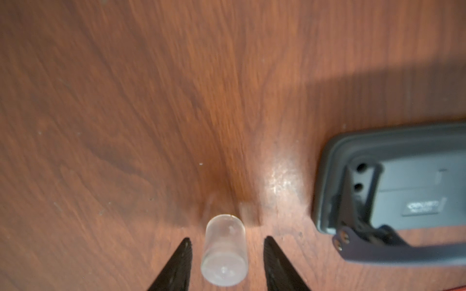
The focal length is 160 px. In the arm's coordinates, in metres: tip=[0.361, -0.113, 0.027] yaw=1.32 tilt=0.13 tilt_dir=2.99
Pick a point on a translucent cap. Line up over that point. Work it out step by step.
Translucent cap: at (224, 251)
Going straight down, the gripper lands at: (229, 242)
Error right in the picture ≈ -0.002 m
Error up in the picture ≈ 0.006 m (as if seen from straight overhead; perspective puts the point's pixel below the landing spot)
Picture right, in the arm's axes = (cos(yaw), sin(yaw)) = (cos(1.32), sin(1.32)) = (0.248, 0.969)
Picture up, in the arm's axes = (-sin(yaw), cos(yaw)) = (-0.969, 0.248)
Move = error right × picture right + error up × picture up = -0.002 × (0.248, 0.969) + 0.006 × (-0.969, 0.248) = (-0.006, 0.000) m
Target = tip + move = (0.361, -0.113) + (-0.006, 0.000) = (0.355, -0.113) m
Length of the move = √((-0.006)² + 0.000²) = 0.006 m
Lined up before moving (within 0.02 m)? 0.006 < 0.02, so yes
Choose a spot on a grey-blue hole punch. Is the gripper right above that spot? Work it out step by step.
Grey-blue hole punch: at (403, 196)
Going straight down, the gripper lands at: (229, 242)
Error right in the picture ≈ 0.098 m
Error up in the picture ≈ 0.026 m
Picture right, in the arm's axes = (cos(yaw), sin(yaw)) = (cos(1.32), sin(1.32)) = (0.248, 0.969)
Picture up, in the arm's axes = (-sin(yaw), cos(yaw)) = (-0.969, 0.248)
Move = error right × picture right + error up × picture up = 0.098 × (0.248, 0.969) + 0.026 × (-0.969, 0.248) = (-0.001, 0.101) m
Target = tip + move = (0.361, -0.113) + (-0.001, 0.101) = (0.360, -0.012) m
Length of the move = √((-0.001)² + 0.101²) = 0.101 m
Lined up (within 0.02 m)? 0.101 ≥ 0.02, so no
